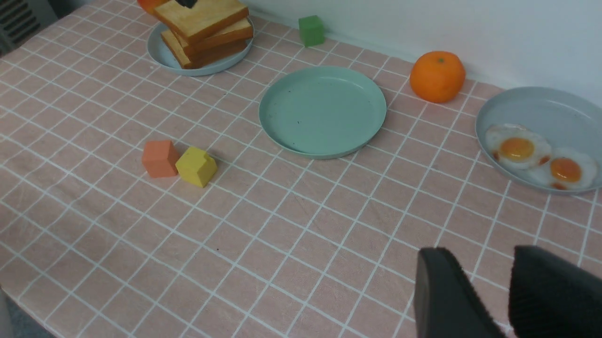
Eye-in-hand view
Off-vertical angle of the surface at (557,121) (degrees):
89
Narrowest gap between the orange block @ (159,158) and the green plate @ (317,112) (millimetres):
124
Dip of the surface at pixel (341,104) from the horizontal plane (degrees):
0
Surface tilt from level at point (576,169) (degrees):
10
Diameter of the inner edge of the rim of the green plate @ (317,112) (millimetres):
167
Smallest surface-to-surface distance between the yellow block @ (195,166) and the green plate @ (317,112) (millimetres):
89
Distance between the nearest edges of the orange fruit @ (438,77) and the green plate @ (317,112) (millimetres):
42
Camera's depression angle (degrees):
51
